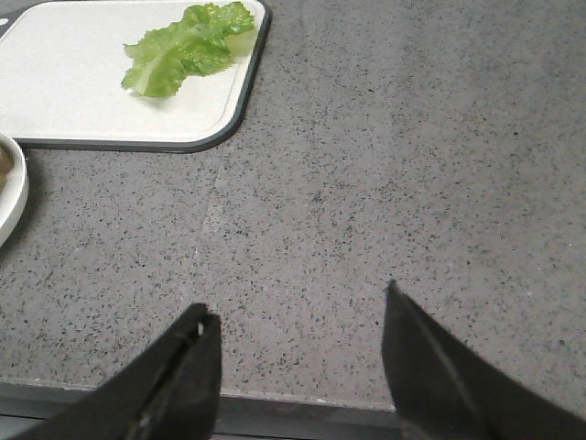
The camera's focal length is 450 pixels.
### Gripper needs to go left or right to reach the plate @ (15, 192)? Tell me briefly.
left

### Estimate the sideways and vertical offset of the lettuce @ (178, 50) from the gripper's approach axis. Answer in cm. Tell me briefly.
It's 11.5 cm left and 6.0 cm up.

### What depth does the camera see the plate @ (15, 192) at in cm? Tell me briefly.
Roughly 35.9 cm from the viewpoint.

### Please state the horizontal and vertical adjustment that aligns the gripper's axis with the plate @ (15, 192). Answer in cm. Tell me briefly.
Move 22.2 cm left and 4.2 cm down.

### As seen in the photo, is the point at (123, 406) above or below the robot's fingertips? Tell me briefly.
In the photo, the point at (123, 406) is below the robot's fingertips.

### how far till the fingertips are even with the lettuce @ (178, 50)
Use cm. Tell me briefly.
36.9 cm more.

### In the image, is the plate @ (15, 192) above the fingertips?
Yes.

